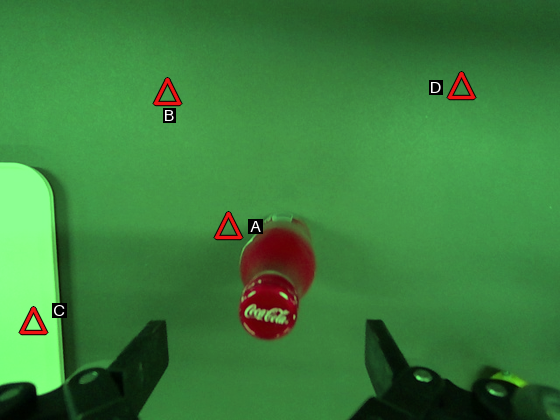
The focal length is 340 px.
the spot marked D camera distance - 30.5 cm.
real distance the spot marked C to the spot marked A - 21.4 cm.
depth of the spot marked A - 31.9 cm.
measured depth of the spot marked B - 30.5 cm.
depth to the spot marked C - 32.6 cm.
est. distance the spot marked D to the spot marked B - 26.8 cm.
